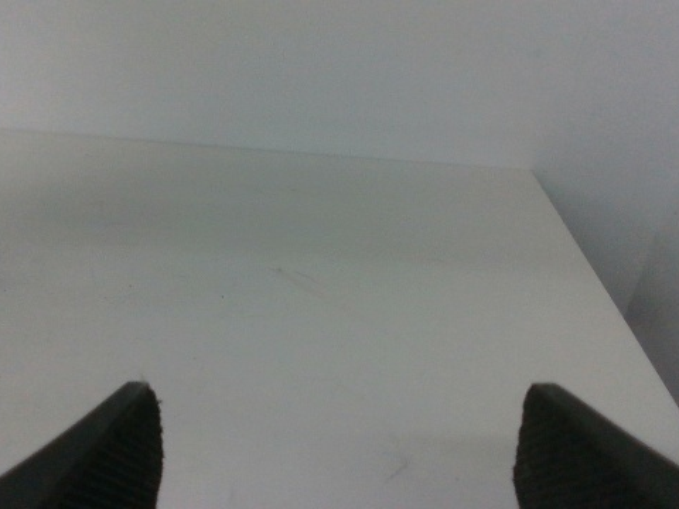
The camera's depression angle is 30°.
